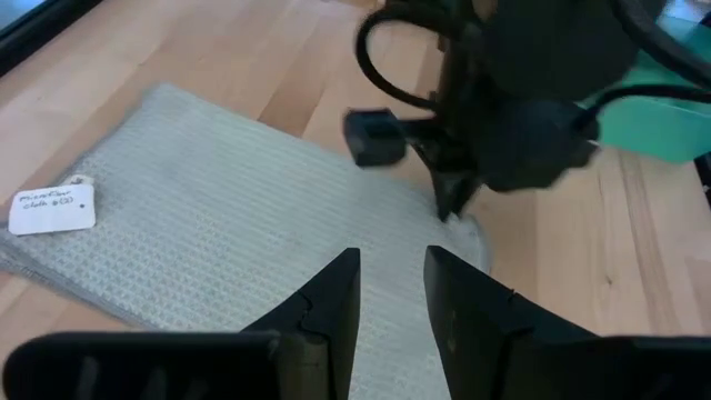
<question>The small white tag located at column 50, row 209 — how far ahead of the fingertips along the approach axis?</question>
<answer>Looks like 15.5 cm.</answer>
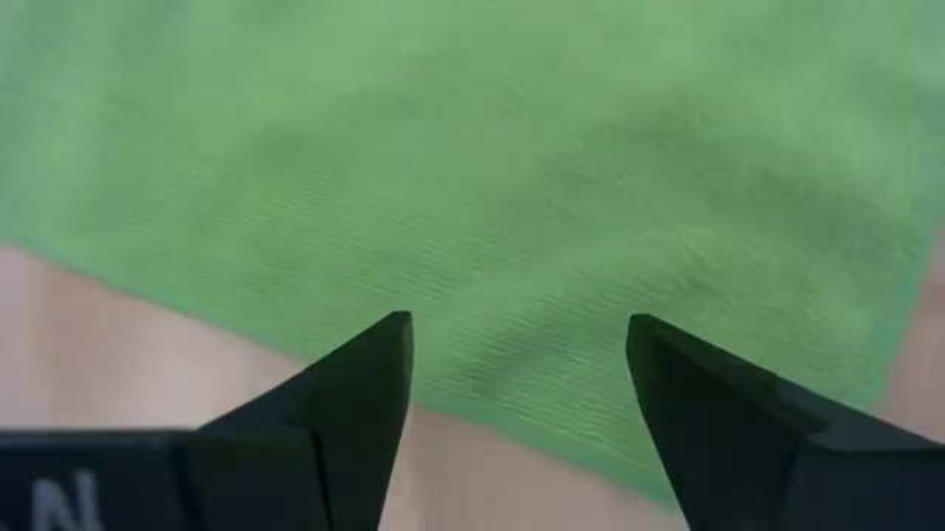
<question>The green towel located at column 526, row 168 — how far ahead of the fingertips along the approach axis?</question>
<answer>Looks like 4.5 cm.</answer>
